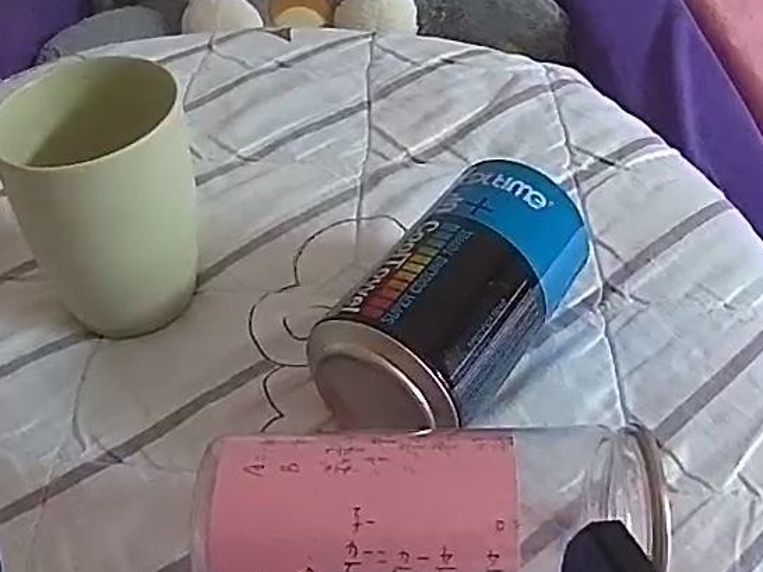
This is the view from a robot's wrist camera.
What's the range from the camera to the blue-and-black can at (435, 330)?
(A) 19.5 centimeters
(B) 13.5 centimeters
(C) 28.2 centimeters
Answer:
C
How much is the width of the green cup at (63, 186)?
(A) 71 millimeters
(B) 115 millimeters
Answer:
A
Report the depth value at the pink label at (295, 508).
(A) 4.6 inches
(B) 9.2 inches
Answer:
B
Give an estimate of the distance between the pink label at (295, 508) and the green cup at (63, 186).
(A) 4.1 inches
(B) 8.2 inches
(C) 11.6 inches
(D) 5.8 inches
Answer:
D
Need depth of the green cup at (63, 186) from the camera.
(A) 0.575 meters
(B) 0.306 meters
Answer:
B
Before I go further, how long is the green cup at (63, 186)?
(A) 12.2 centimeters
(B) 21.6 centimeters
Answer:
A
